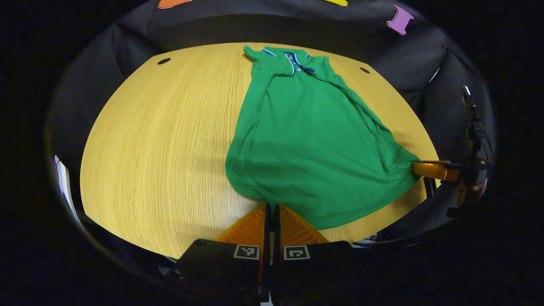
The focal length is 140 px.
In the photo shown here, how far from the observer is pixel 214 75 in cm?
21.8

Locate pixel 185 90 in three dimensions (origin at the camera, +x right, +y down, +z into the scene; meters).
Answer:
(-0.165, -0.141, 0.199)

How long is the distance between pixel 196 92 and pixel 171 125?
0.083 m

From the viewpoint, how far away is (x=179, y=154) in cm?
16.0

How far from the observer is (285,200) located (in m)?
0.132

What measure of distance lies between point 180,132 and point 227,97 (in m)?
0.099

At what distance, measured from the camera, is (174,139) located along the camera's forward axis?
16.6 centimetres

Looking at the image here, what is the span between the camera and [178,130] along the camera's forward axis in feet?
0.562

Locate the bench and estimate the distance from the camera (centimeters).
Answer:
(161,140), 16.3 centimeters

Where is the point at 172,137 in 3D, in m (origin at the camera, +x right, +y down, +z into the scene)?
(-0.150, -0.031, 0.167)

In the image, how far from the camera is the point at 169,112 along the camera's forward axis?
0.180 meters

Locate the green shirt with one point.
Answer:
(306, 140)

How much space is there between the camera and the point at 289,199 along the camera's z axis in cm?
13.2

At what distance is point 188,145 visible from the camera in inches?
6.52
